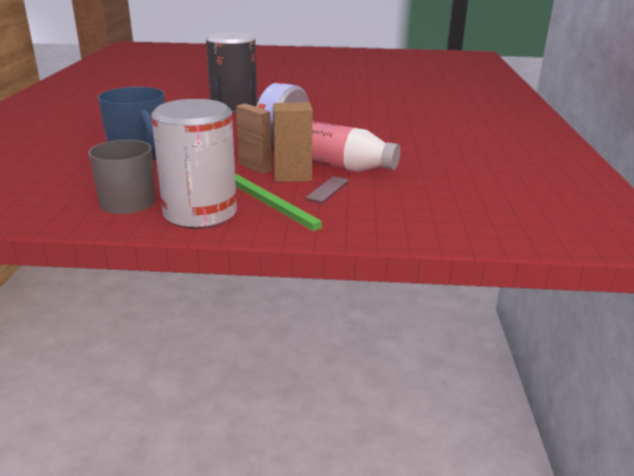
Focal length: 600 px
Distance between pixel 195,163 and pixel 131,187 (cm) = 9
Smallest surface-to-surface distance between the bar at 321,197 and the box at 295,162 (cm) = 2
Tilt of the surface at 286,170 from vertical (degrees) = 0
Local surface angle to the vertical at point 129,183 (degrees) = 2
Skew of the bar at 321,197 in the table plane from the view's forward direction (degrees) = 27
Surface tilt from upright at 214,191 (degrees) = 0
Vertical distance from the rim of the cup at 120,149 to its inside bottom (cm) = 5
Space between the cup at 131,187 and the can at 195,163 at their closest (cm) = 2
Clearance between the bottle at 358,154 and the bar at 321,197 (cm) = 2
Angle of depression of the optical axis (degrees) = 28
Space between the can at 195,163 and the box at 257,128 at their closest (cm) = 9
